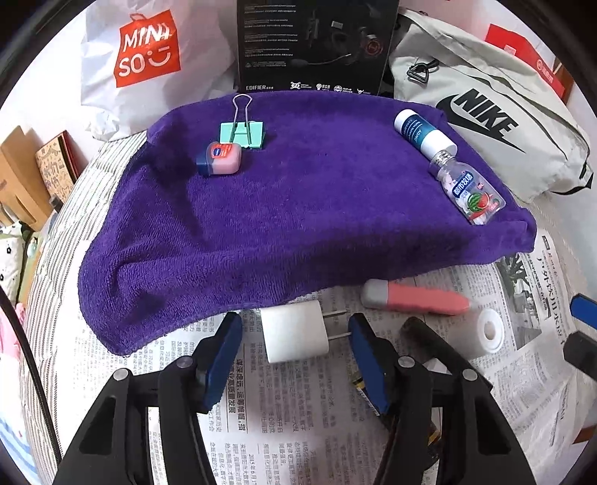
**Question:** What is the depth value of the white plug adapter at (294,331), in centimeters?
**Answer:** 10.3

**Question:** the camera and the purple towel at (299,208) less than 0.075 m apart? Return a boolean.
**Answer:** false

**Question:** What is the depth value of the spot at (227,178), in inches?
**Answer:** 6.8

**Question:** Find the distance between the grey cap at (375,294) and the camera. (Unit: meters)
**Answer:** 0.123

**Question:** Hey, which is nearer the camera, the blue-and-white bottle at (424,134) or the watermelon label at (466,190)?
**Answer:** watermelon label

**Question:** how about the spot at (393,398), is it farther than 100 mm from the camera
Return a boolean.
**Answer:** false

